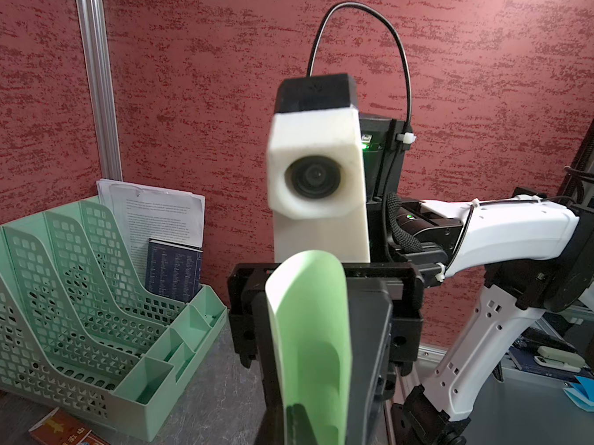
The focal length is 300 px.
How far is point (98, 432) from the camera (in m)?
0.510
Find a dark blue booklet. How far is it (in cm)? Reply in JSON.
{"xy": [175, 261], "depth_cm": 71.2}
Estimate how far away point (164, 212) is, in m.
0.702
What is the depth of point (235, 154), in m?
0.691
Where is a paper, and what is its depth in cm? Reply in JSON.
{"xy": [154, 212], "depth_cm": 70.4}
